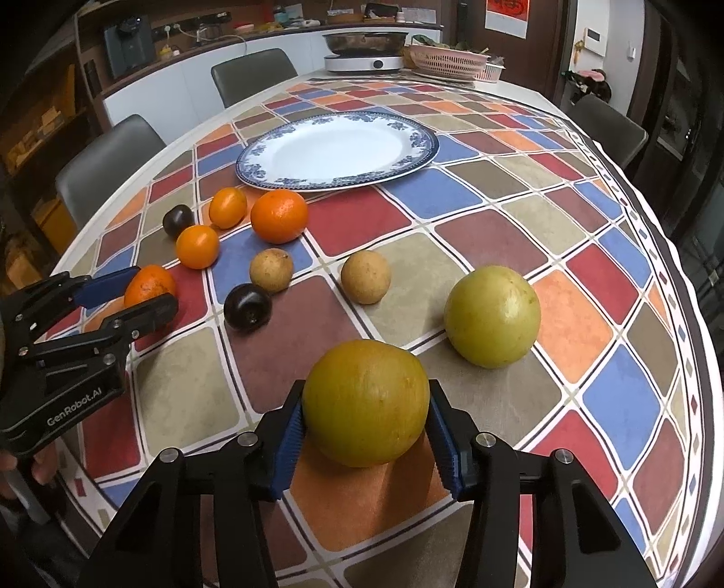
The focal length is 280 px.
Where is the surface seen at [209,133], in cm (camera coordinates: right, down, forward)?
(-28.0, -31.9, 36.6)

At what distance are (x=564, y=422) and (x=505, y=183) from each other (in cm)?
22.0

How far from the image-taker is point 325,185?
7.96 inches

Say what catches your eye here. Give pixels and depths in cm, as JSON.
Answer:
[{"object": "darker yellow-green fruit", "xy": [365, 402], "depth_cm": 8.2}, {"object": "paler green fruit", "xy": [492, 315], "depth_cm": 10.8}]

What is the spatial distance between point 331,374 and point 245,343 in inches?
3.11

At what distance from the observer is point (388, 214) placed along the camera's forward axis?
19.8 centimetres

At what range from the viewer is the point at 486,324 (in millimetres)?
109

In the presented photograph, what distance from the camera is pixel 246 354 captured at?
0.140 m

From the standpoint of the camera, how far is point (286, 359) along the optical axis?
0.138 meters

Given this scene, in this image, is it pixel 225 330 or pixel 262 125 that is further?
pixel 262 125

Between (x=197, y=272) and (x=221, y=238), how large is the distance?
36mm

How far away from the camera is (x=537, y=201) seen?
21.5cm

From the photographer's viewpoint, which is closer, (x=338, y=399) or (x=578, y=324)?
(x=338, y=399)

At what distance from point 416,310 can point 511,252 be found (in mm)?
89

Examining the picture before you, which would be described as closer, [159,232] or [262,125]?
[159,232]

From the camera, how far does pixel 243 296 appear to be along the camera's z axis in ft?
0.442

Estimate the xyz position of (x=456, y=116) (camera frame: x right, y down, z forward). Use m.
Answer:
(0.142, -0.306, 0.344)

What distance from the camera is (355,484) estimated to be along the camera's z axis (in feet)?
0.342
